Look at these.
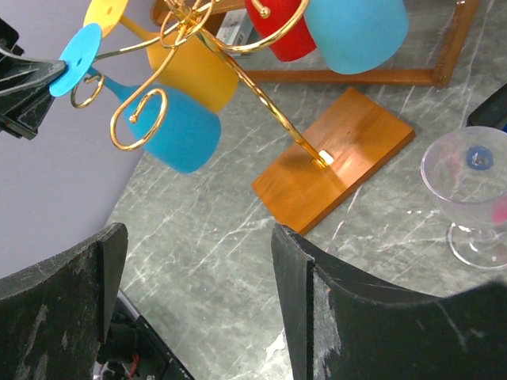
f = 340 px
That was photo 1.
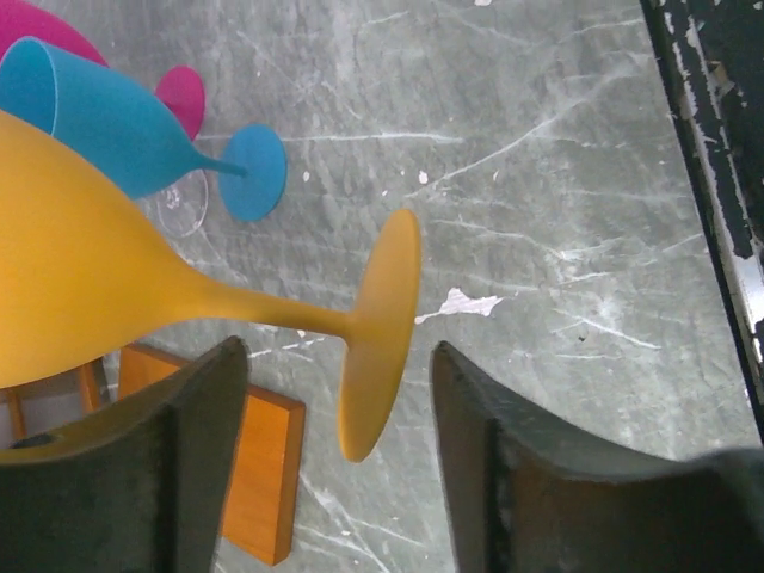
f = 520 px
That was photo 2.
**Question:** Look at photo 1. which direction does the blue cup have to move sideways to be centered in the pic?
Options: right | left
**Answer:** left

